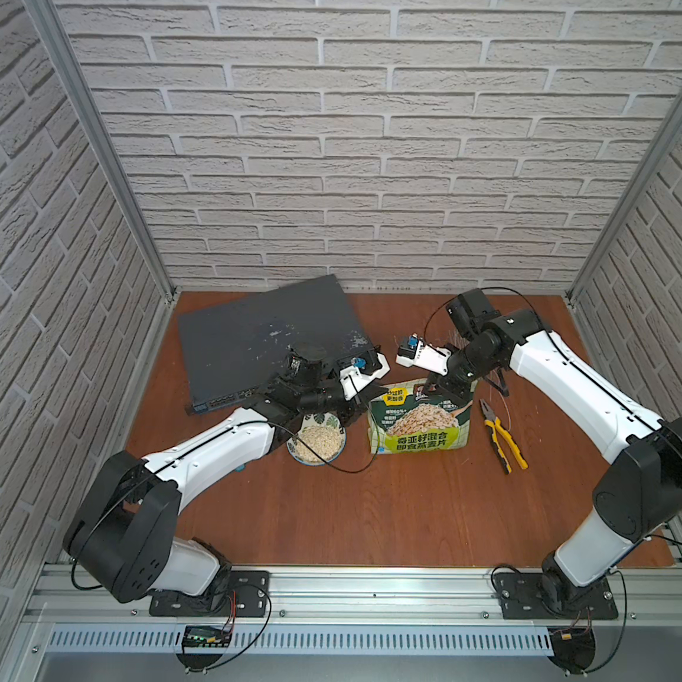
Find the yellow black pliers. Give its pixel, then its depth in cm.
(494, 425), 95.4 cm
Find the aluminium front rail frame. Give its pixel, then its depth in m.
(119, 601), 0.422 m
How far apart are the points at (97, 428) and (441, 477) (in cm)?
75.7
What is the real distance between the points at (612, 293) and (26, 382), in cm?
129.7
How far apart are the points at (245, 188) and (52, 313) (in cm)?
48.7
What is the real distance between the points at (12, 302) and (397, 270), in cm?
87.2
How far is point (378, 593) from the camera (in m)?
0.775
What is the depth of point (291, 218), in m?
1.084
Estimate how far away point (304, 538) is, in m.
0.821
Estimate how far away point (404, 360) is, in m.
0.741
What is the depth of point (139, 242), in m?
1.101
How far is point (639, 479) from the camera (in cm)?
44.0
